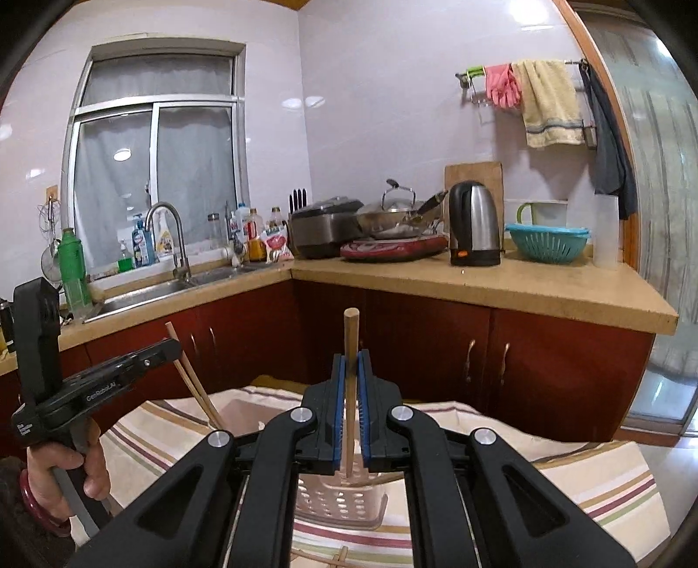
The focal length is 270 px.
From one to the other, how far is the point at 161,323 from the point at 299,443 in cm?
80.3

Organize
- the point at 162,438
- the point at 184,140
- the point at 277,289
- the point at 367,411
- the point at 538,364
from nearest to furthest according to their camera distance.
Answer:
the point at 367,411
the point at 162,438
the point at 538,364
the point at 277,289
the point at 184,140

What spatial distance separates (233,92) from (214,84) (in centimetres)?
16.7

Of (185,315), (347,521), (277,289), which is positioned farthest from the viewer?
(277,289)

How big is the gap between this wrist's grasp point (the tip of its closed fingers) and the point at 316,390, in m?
0.035

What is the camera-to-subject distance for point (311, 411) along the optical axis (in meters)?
0.080

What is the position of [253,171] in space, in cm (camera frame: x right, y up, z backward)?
(-56.7, 70.6, -136.6)

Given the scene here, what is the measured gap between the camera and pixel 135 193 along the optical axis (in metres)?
1.009

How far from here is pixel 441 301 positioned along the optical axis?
0.562 meters

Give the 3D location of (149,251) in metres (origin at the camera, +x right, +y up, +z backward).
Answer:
(-0.988, 0.210, -1.027)

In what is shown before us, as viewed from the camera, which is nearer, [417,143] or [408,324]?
[408,324]

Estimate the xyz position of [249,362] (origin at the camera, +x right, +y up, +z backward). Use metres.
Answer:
(-0.361, -0.244, -0.882)

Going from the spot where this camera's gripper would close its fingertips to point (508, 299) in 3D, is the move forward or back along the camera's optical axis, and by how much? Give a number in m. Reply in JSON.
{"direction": "forward", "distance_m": 0.316}

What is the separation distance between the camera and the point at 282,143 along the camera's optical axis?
145.9 cm

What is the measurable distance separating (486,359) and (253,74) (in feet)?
6.327

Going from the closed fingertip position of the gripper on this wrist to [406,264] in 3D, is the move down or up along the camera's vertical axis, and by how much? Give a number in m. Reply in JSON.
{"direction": "up", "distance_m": 0.126}

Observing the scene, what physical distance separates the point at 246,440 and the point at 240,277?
882 millimetres

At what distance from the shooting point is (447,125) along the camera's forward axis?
0.931m

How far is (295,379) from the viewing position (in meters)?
1.039

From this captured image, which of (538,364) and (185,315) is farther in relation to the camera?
(185,315)

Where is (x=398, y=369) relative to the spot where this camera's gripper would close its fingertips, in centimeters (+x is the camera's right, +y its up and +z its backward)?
(12.9, -17.1, -57.7)

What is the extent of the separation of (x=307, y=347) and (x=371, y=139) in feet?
3.505

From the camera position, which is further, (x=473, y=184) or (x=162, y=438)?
(x=473, y=184)

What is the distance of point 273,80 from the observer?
130.7cm

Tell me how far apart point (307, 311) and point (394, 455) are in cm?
92.8

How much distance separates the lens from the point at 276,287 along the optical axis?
3.084 ft

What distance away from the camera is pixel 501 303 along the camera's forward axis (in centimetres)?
45.6
